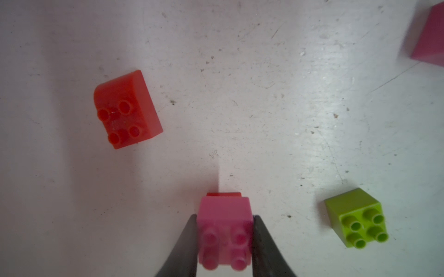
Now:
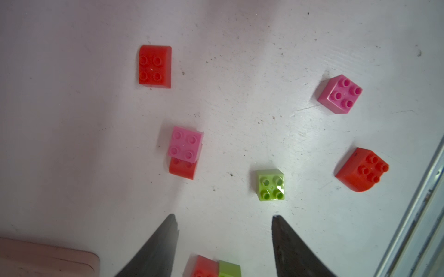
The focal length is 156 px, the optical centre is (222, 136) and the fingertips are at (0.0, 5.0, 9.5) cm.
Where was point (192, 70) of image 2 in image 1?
[184, 92]
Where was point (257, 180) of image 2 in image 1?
[335, 218]
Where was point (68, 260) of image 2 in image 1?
out of view
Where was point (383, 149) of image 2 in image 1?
out of view
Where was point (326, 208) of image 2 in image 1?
out of view
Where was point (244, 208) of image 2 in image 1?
[319, 251]
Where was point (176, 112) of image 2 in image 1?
[184, 162]
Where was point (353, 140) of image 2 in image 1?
out of view
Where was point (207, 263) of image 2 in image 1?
out of view
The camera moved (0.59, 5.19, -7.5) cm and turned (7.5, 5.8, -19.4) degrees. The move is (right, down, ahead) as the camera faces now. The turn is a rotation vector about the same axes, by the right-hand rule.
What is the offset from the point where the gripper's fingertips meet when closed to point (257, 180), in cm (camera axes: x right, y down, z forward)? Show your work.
Match in image 1: (335, 218)
Lens distortion: small
Corrected for the turn = (335, 218) rotated by (-7.5, -5.8, 19.4) degrees = (285, 273)
Disparity in y = 273 - 180 = 93 px
Pixels from centre = 273 - 136 = 137 px
Depth = (focal length * move down - pixels from centre * move ahead) / disparity = (156 * 5.19 - 137 * (-7.5)) / 93 = (809.64 - (-1027.5)) / 93 = 1837.14 / 93 = 19.8 cm
Right of the camera: about 4.5 cm
Down from the camera: about 5.2 cm
From the fingertips = (right, down, depth) - fingertips = (4.5, 5.2, 19.8) - (0.0, 5.0, 9.5) = (4.5, 0.2, 10.3) cm
Is that point where the fingertips would close? no
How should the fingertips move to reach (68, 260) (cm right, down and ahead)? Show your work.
Match in image 1: out of view, so can't triangulate
Estimated depth: about 20.2 cm
Right of the camera: about -20.1 cm
Down from the camera: about 15.2 cm
From the fingertips = (right, down, depth) - fingertips = (-20.1, 15.2, 20.2) - (0.0, 5.0, 9.5) = (-20.1, 10.2, 10.7) cm
Is that point where the fingertips would close? no
